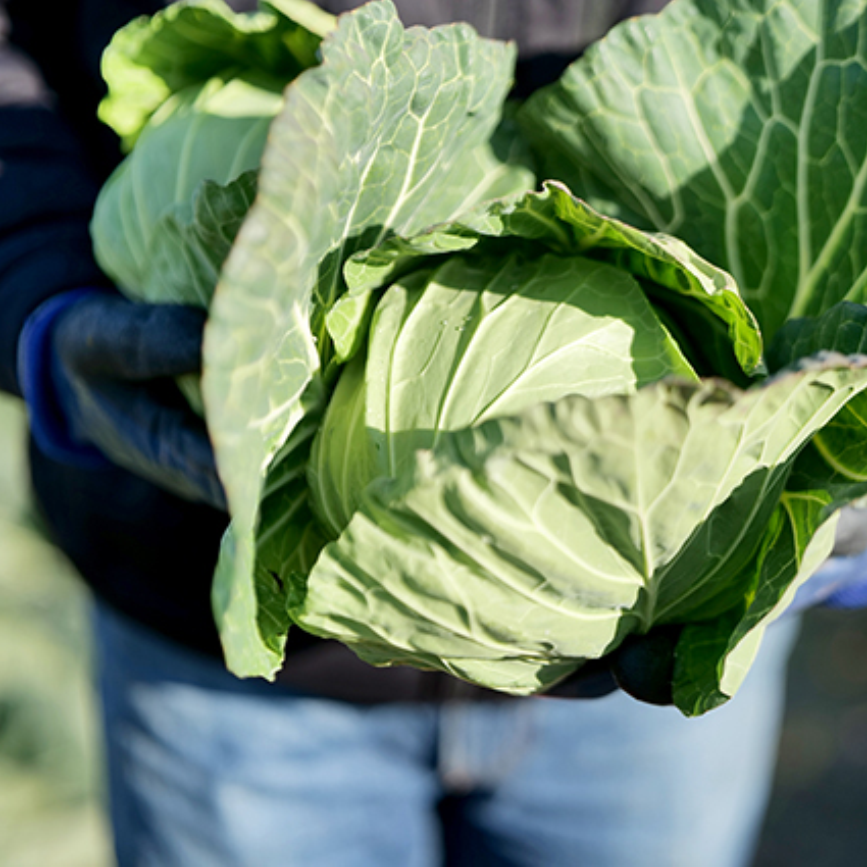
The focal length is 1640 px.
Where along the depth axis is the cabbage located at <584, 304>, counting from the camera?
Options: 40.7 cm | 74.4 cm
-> 74.4 cm
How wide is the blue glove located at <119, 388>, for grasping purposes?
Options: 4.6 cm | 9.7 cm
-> 9.7 cm
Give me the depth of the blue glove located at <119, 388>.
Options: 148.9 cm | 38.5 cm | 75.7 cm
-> 75.7 cm
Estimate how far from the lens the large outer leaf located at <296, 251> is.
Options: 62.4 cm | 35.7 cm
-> 62.4 cm
